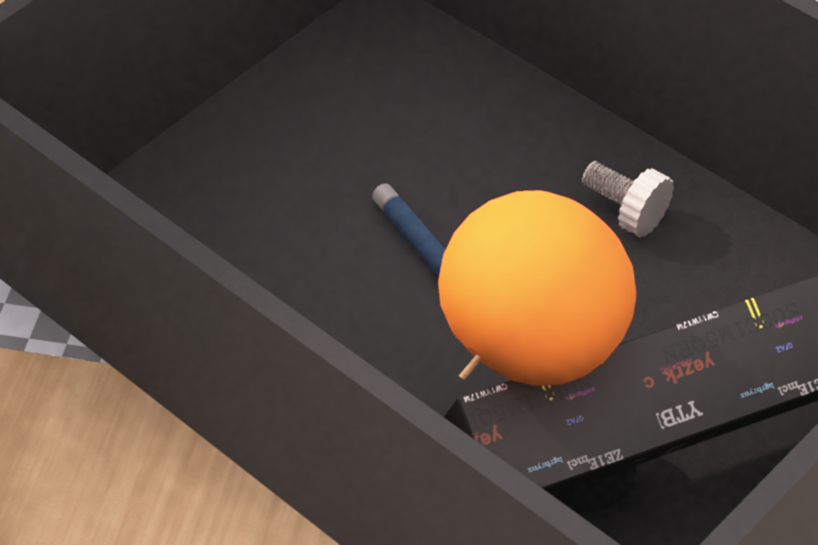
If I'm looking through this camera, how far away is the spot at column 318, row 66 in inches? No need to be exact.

I'd estimate 39 in.

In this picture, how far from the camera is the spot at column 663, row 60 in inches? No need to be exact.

Around 36 in.

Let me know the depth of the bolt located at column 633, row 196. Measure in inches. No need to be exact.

Somewhere near 35 in.

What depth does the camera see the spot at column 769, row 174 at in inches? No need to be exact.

About 35 in from the camera.

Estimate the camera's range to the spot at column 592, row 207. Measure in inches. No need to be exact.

That's 36 in.

